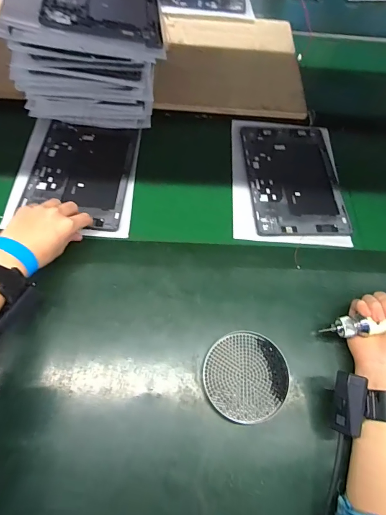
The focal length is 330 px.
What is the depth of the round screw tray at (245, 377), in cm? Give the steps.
Edges: (245, 331), (245, 425)
True span ≈ 12.8 cm
Span in the image = 425 − 331 = 94 px
Distance = focal length × true span / span in the image = 330 × 12.8 / 94 = 44.9 cm
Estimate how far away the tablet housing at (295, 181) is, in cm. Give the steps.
Edges: (241, 128), (351, 234)
True span ≈ 28.5 cm
Span in the image = √((351 − 241)² + (234 − 128)²) = 153 px
Distance = focal length × true span / span in the image = 330 × 28.5 / 153 = 61.5 cm
